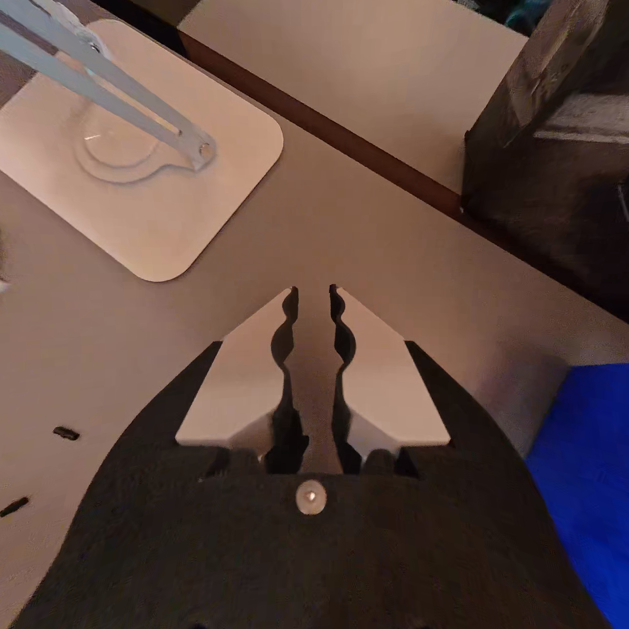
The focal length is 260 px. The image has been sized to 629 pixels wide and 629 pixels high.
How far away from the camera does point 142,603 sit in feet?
0.124

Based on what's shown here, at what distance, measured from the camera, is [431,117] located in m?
0.218

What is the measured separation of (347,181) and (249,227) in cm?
8.8

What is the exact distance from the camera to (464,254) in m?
0.200

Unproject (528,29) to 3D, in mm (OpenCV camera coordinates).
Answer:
(695, -924, 855)

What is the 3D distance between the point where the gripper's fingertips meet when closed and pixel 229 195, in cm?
12.1

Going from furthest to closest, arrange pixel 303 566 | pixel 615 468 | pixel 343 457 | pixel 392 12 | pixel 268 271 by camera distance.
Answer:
1. pixel 392 12
2. pixel 268 271
3. pixel 343 457
4. pixel 615 468
5. pixel 303 566

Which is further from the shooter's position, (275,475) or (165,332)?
(165,332)

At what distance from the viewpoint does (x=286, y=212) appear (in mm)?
211

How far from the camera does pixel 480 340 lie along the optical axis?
190 mm

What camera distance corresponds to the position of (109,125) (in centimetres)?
21.4

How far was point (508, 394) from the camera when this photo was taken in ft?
0.600

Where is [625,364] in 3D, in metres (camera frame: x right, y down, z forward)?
(0.174, 0.028, 0.148)

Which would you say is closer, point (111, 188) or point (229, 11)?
point (111, 188)

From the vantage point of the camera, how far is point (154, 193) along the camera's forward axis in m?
0.214

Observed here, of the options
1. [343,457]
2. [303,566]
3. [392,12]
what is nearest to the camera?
[303,566]

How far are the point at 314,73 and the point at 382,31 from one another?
0.072m

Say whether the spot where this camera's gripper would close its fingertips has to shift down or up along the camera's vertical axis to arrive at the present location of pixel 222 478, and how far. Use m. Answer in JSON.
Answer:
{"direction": "down", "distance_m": 0.047}

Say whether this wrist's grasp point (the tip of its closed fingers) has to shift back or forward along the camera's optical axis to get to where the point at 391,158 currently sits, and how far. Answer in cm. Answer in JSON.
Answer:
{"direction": "forward", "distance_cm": 6.2}

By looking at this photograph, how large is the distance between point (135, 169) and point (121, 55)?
0.383 feet

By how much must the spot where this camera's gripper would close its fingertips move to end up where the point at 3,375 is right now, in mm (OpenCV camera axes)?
(-234, 61, 46)

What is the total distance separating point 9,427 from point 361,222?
0.302 m

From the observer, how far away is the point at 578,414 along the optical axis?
157 millimetres

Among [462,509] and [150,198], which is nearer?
[462,509]

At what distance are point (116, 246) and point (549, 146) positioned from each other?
11.23 inches

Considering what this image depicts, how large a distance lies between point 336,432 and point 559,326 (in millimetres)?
176

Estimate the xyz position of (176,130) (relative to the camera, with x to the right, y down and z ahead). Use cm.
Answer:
(-11.4, -15.1, 21.7)
